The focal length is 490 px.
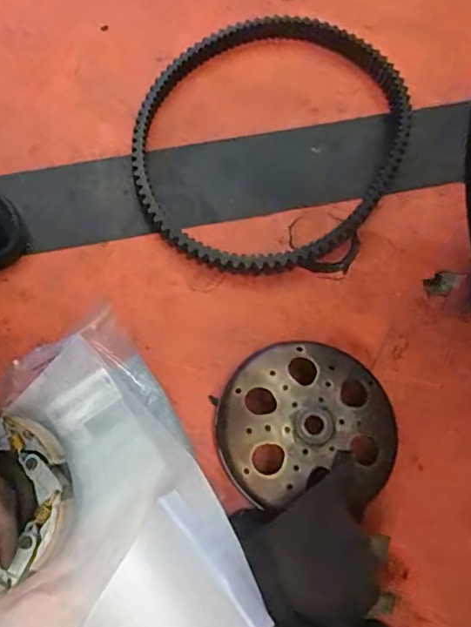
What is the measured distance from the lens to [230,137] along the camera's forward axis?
1.849 ft

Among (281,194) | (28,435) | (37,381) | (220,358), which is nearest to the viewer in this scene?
(28,435)

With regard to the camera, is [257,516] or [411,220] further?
[411,220]

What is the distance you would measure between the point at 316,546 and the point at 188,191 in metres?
0.364

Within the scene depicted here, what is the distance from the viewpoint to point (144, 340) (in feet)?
1.619

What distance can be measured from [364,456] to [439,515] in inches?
4.00

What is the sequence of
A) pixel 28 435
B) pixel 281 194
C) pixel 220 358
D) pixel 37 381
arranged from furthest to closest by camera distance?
pixel 281 194, pixel 220 358, pixel 37 381, pixel 28 435

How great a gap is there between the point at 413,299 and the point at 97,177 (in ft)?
1.177

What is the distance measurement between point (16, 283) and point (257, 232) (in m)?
0.259

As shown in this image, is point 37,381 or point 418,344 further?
point 418,344

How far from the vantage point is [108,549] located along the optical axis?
0.416 m

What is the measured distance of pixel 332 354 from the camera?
0.464 meters

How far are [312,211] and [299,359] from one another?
0.587 feet

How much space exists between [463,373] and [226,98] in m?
0.389

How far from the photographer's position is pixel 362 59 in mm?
604

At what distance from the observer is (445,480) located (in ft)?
1.574

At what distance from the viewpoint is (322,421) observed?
1.417 feet

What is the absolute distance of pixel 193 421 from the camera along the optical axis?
47.4 centimetres

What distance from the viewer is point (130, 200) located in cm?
51.4

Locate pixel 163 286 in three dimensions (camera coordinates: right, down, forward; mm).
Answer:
(-79, -28, 504)

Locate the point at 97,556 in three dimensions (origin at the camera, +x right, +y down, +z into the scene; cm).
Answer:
(-12.2, 20.9, 41.3)

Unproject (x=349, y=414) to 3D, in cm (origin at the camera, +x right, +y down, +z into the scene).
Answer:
(9.2, 8.5, 43.8)

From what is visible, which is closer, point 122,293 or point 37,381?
point 37,381
